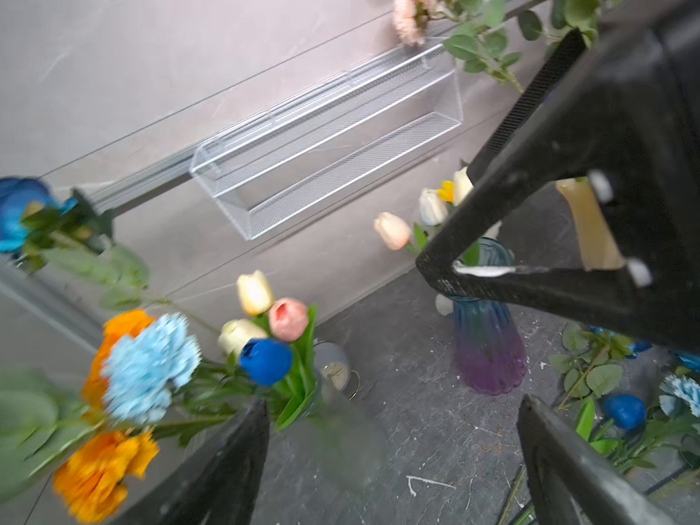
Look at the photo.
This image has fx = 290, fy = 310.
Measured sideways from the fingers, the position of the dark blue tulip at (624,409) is 28.7 centimeters to the right.
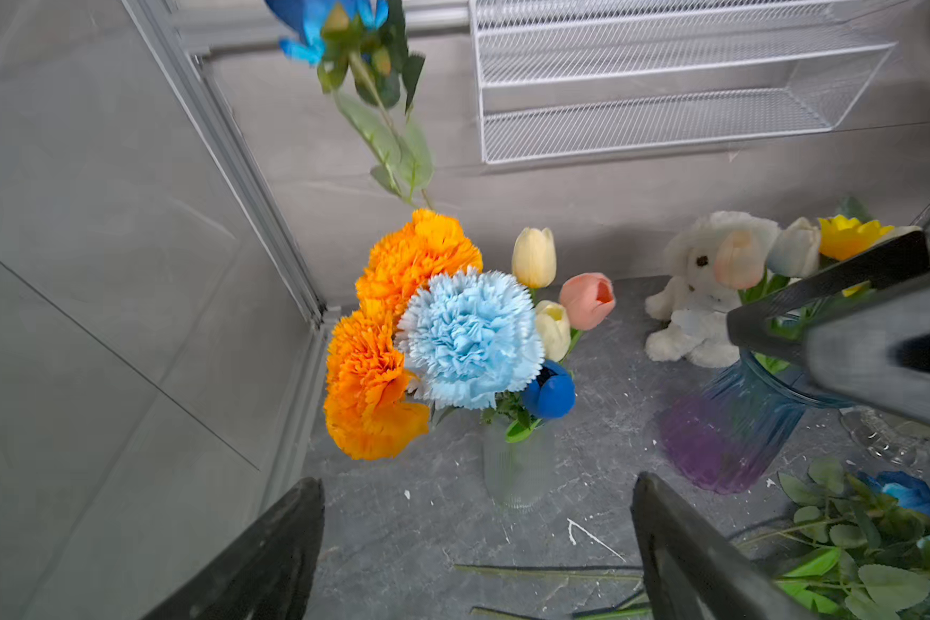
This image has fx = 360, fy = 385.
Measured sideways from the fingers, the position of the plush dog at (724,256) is 20.3 centimeters to the right.
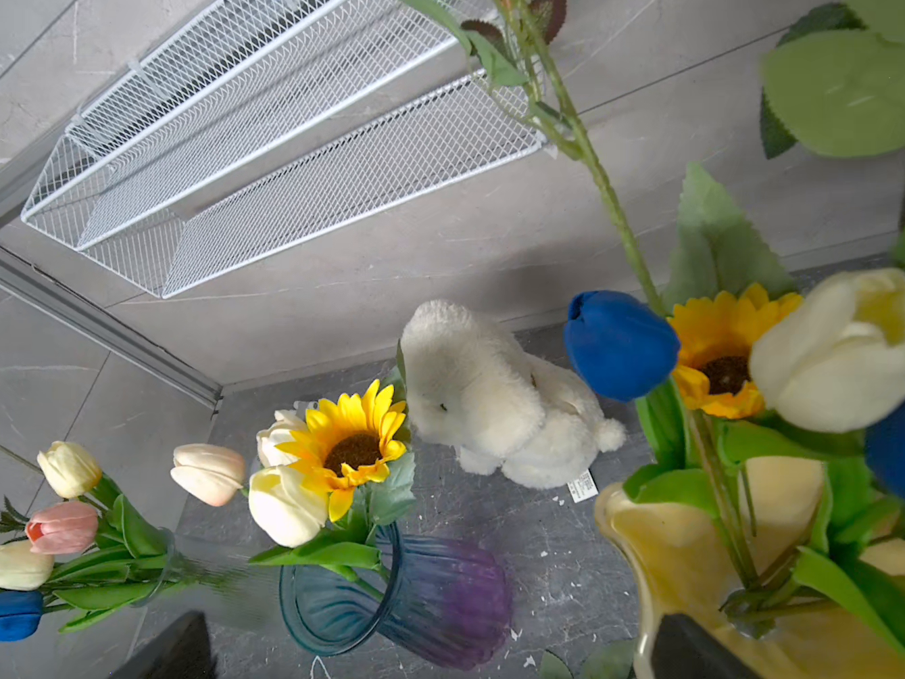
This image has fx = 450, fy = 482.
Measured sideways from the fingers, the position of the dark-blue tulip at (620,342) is 6.1 centimeters to the right.
